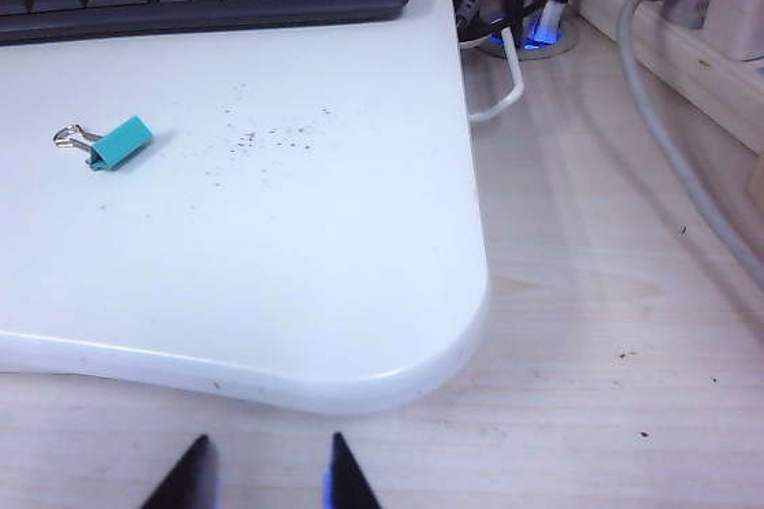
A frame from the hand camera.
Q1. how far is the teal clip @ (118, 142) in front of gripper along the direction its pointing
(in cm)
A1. 17.6 centimeters

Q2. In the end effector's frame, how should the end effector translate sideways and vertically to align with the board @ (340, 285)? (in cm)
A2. 0.9 centimeters right and 5.2 centimeters down

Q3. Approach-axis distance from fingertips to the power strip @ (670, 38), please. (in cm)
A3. 30.9 centimeters

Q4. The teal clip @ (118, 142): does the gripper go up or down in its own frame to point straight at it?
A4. Down

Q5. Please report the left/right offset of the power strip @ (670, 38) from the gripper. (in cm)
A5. 20.2 centimeters right

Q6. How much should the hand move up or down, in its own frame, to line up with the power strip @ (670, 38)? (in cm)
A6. 3.1 centimeters down

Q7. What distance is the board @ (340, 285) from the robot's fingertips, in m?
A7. 0.114 meters

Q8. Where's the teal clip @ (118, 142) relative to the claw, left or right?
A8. Left

